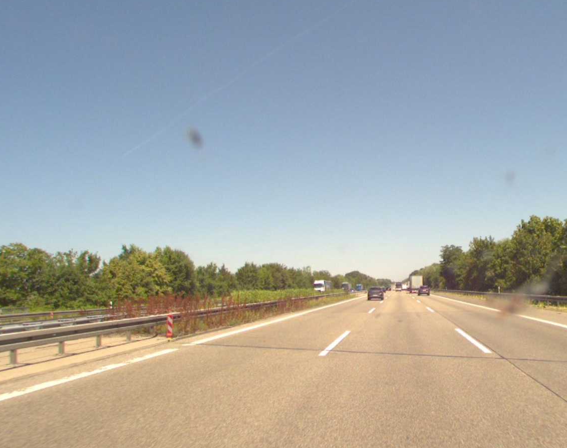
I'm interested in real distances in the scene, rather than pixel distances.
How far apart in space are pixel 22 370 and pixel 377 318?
15023 millimetres

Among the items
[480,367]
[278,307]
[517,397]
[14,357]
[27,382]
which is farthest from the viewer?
[278,307]

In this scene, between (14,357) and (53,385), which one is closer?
(53,385)

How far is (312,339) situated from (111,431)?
8509 mm

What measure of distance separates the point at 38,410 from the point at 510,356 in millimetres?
7802

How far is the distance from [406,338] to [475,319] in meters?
7.48

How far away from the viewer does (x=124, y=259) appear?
70336 millimetres

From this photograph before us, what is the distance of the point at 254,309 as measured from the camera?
79.0 ft

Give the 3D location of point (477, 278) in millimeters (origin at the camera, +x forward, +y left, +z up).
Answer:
(73107, -31284, -8532)

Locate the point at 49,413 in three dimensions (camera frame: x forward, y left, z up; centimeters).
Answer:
(640, 271, -227)

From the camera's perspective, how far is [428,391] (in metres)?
6.26

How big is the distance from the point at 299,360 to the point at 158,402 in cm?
362

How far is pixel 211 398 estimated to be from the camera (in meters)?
6.76

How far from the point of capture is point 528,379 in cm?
658

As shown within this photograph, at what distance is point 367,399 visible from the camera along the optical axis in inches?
238

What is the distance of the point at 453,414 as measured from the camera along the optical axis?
16.8 ft

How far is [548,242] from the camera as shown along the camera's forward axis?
46.9 m

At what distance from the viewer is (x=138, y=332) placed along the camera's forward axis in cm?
1581

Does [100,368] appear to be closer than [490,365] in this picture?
No

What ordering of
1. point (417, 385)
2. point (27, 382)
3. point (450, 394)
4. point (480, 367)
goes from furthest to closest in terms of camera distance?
point (27, 382)
point (480, 367)
point (417, 385)
point (450, 394)

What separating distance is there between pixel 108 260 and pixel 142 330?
5469cm

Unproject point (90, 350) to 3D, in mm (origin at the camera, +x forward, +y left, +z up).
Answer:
(12300, 4288, -2965)

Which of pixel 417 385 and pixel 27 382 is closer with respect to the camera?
pixel 417 385
